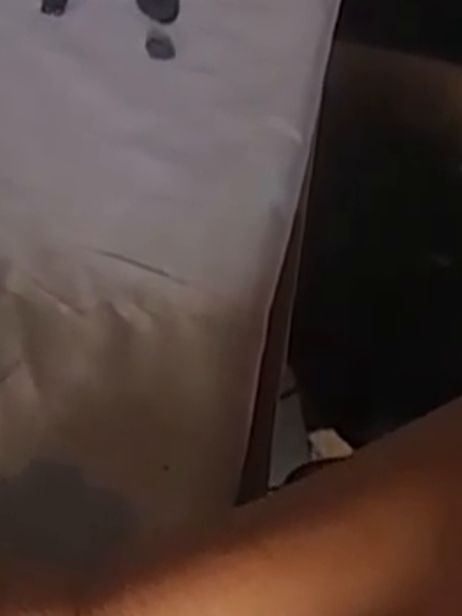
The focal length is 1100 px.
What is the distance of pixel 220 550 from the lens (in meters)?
0.328

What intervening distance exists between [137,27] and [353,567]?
277 millimetres

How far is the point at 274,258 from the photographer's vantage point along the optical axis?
1.436 feet

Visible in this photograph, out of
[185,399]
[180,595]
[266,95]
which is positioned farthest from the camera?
[266,95]

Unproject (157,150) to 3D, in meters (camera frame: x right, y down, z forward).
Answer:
(-0.032, -0.068, 0.465)

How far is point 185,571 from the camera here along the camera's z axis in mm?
322

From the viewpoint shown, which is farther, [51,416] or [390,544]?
[51,416]

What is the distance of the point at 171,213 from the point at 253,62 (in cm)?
8.8

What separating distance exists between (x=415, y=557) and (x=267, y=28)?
26.9cm

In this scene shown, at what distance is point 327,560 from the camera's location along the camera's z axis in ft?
1.059

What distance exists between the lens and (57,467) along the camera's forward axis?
39.0cm

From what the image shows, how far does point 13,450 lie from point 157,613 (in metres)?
0.108

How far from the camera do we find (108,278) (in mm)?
433

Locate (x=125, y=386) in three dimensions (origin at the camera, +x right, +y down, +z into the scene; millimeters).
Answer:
(-39, 29, 410)

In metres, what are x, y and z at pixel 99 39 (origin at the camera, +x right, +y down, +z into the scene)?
(-0.061, -0.124, 0.496)

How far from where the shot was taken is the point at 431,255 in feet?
2.517

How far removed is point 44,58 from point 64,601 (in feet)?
0.872

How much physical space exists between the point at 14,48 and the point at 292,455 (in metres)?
0.388

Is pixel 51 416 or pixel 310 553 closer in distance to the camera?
pixel 310 553

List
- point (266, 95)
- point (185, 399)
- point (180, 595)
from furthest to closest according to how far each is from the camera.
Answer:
point (266, 95)
point (185, 399)
point (180, 595)

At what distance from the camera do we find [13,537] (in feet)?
1.213

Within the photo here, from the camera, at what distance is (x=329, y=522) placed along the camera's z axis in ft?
1.071

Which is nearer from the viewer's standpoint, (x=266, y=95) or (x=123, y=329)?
(x=123, y=329)
